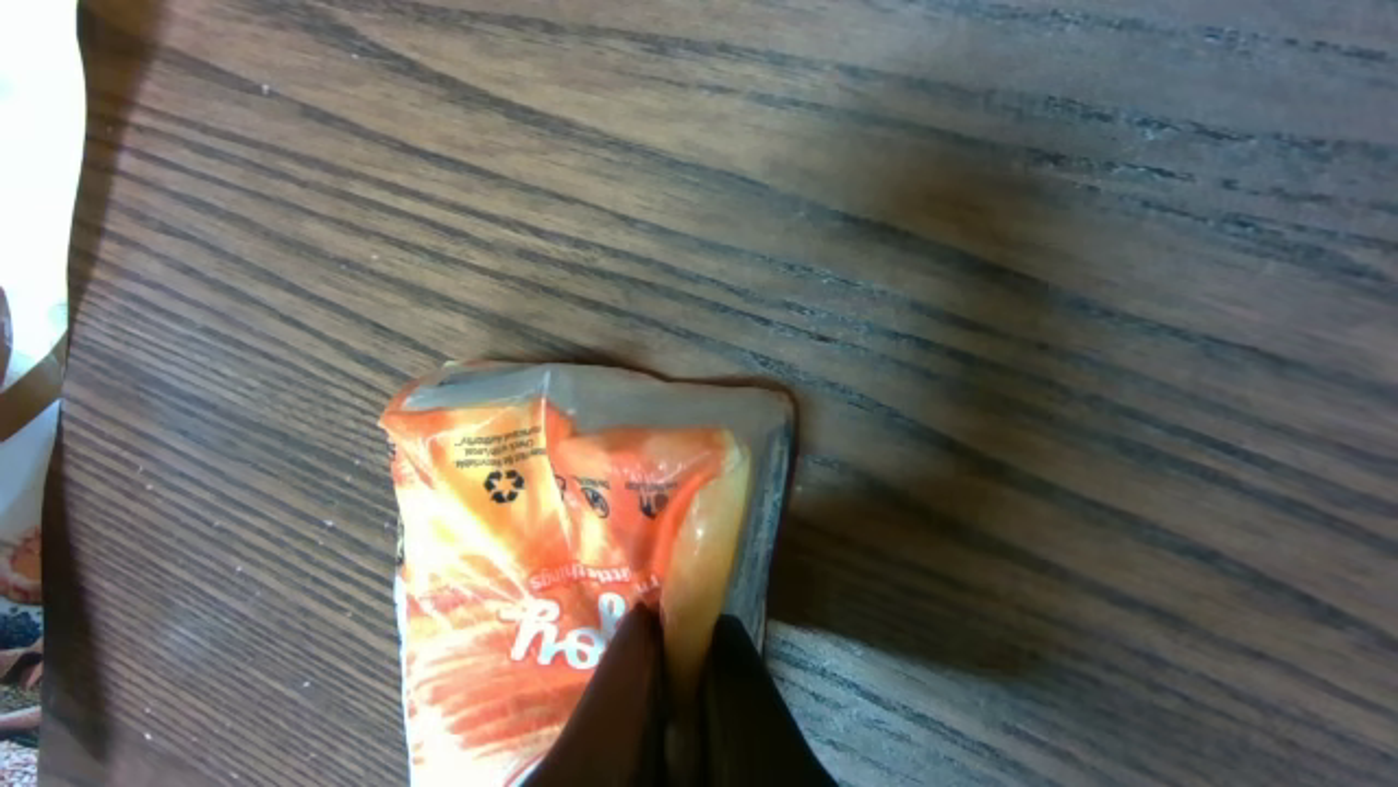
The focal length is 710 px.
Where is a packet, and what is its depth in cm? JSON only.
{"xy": [590, 477], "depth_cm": 9.2}
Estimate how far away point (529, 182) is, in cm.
10.4
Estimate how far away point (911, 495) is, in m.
0.095
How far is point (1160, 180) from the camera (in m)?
0.079
